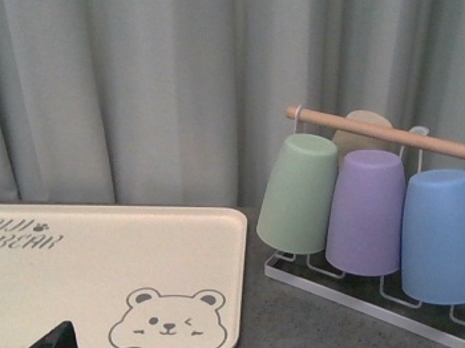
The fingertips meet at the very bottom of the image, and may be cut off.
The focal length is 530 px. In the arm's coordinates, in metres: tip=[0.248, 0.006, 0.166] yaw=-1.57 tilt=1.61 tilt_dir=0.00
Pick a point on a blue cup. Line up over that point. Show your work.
Blue cup: at (445, 268)
Going straight down, the gripper lands: below the picture
Error right in the picture ≈ 0.162 m
Error up in the picture ≈ 0.303 m
Picture right, in the arm's axes = (cos(yaw), sin(yaw)) = (cos(-1.57), sin(-1.57)) = (0.001, -1.000)
Picture up, in the arm's axes = (-sin(yaw), cos(yaw)) = (1.000, 0.001)
Move = error right * picture right + error up * picture up = 0.162 * (0.001, -1.000) + 0.303 * (1.000, 0.001) = (0.303, -0.162) m
New position = tip + move = (0.248, 0.006) + (0.303, -0.162) = (0.551, -0.156) m
Length of the move = sqrt(0.303^2 + (-0.162)^2) = 0.344 m
Lined up before the move (within 0.02 m)? 0.344 >= 0.02, so no
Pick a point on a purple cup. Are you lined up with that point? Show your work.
Purple cup: at (366, 217)
Going straight down, the gripper lands: below the picture
Error right in the picture ≈ 0.101 m
Error up in the picture ≈ 0.352 m
Picture right, in the arm's axes = (cos(yaw), sin(yaw)) = (cos(-1.57), sin(-1.57)) = (0.001, -1.000)
Picture up, in the arm's axes = (-sin(yaw), cos(yaw)) = (1.000, 0.001)
Move = error right * picture right + error up * picture up = 0.101 * (0.001, -1.000) + 0.352 * (1.000, 0.001) = (0.352, -0.101) m
New position = tip + move = (0.248, 0.006) + (0.352, -0.101) = (0.600, -0.095) m
Length of the move = sqrt(0.352^2 + (-0.101)^2) = 0.366 m
Lined up (within 0.02 m)? 0.366 >= 0.02, so no
